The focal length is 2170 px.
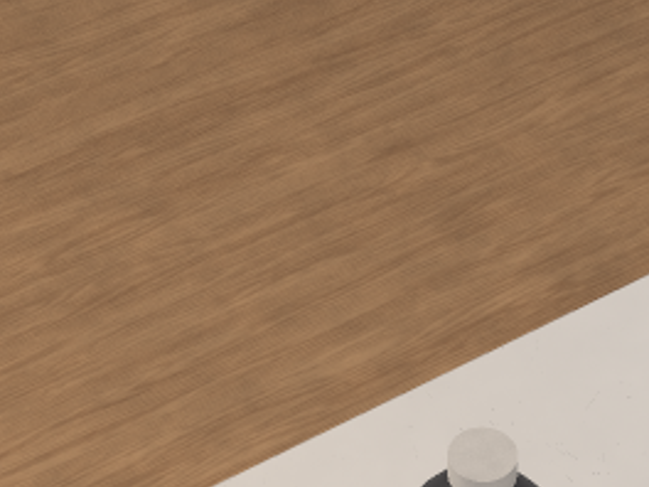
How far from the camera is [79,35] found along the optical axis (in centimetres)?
246.0

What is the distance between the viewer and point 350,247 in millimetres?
2207

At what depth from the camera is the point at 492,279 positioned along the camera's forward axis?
216.9cm

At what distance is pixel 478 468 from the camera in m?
0.92

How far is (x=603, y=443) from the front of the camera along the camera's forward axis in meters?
1.13

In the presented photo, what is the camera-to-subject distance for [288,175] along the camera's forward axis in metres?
2.29
